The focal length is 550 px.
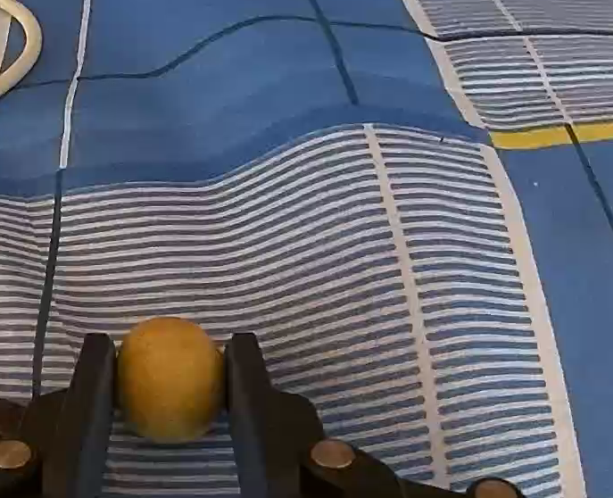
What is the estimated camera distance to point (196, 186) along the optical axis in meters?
0.15

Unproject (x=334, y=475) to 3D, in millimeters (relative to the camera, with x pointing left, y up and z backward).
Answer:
(-6, -34, -78)

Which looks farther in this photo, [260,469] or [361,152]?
[361,152]

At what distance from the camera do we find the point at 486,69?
174 mm

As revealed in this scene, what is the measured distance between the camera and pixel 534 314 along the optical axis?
0.13m

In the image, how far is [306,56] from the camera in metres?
0.16

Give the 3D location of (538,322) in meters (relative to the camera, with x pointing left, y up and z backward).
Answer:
(-0.060, -0.019, -0.131)

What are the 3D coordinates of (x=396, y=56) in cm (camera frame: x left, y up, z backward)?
(-3.1, 6.1, -16.9)

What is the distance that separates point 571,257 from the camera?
14.1 cm

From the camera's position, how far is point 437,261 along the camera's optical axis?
12.8 cm

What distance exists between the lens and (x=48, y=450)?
2.93 inches

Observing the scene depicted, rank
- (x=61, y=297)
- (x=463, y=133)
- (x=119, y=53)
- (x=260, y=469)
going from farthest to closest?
(x=119, y=53), (x=463, y=133), (x=61, y=297), (x=260, y=469)

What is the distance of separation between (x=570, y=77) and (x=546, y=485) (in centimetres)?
13.4

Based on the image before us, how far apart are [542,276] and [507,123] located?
2.04 inches

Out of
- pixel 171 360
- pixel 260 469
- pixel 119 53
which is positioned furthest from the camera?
pixel 119 53

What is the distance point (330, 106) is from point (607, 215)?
0.295ft

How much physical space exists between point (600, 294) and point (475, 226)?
1.67 inches

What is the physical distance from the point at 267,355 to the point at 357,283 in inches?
1.03

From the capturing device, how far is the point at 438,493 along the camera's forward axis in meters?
0.08

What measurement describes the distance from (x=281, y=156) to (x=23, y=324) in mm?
82

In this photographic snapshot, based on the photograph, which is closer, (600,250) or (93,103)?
(600,250)

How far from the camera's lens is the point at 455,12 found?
0.619 feet

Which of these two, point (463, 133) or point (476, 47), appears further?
point (476, 47)
